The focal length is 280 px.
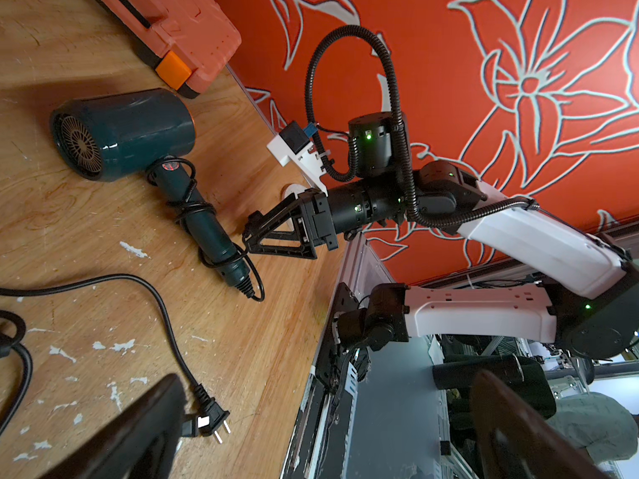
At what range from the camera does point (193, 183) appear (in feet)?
1.108

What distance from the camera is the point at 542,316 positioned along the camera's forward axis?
15.41 inches

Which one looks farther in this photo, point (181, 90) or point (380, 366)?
point (380, 366)

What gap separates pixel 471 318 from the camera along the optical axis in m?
0.439

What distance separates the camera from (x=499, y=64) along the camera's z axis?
0.496 meters

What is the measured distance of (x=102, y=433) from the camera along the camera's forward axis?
0.070 m

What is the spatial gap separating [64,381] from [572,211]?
0.864 metres

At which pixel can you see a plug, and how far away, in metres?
[210,418], 0.299 metres

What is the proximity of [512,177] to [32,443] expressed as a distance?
78.3cm

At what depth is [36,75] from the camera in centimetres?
28.4

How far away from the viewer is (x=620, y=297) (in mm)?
327

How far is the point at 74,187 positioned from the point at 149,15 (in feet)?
0.825

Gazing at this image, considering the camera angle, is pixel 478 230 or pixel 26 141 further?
pixel 478 230

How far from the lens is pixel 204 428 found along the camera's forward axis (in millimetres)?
296

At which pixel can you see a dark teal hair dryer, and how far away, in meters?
(126, 131), 0.272 meters

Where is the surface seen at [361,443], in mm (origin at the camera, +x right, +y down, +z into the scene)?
(72, 325, 496)

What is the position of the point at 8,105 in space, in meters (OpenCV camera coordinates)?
(-0.284, -0.115, 0.259)

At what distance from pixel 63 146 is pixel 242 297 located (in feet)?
0.804

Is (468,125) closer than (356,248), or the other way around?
(468,125)
